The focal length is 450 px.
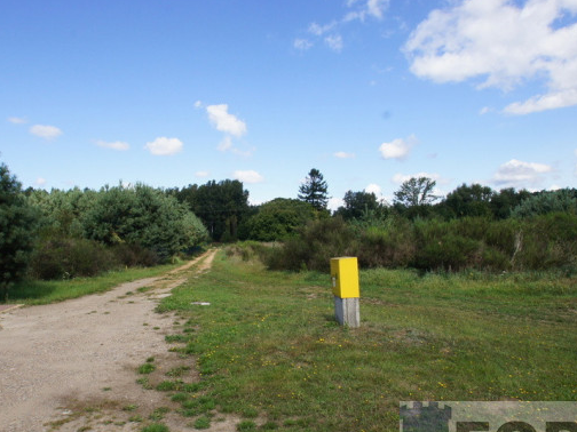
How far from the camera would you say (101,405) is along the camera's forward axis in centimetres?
502

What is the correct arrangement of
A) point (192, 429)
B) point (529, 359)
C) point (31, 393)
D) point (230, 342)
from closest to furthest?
point (192, 429) < point (31, 393) < point (529, 359) < point (230, 342)

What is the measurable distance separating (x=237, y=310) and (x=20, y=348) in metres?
4.79

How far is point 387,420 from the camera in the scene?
4.28 m

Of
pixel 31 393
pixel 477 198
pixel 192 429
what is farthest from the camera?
pixel 477 198

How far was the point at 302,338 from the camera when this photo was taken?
24.5 ft

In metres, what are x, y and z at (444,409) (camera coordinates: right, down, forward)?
(1.51, 1.89, 4.51)

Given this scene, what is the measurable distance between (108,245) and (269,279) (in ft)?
42.1

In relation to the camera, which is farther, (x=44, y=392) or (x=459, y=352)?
(x=459, y=352)

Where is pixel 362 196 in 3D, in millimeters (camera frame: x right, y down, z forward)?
(12804, -3499, 79600)

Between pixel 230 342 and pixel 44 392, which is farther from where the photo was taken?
pixel 230 342

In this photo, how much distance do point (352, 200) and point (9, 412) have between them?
254 ft

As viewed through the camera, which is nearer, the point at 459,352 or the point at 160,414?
the point at 160,414

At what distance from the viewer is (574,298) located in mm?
14276

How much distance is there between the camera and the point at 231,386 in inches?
212

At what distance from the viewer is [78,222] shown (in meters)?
29.7

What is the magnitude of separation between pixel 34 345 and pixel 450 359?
6941mm

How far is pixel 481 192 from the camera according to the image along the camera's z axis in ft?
204

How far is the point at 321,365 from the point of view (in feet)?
19.8

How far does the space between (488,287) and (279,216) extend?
5450 cm

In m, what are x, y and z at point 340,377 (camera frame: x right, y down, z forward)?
(0.62, 1.94, 5.49)

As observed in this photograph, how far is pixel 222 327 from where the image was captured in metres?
8.94

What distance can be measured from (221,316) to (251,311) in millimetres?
871
